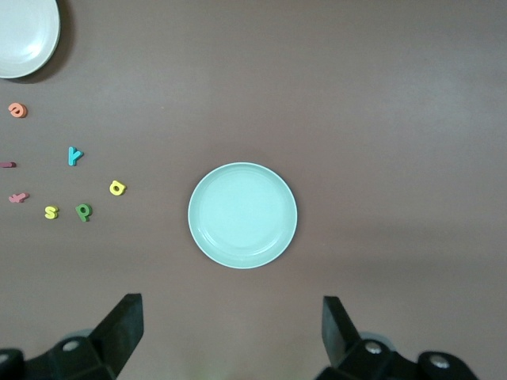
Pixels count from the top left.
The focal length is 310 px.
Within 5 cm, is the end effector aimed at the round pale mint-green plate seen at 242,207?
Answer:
Yes.
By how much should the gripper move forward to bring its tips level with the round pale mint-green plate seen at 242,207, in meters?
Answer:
0.410 m.
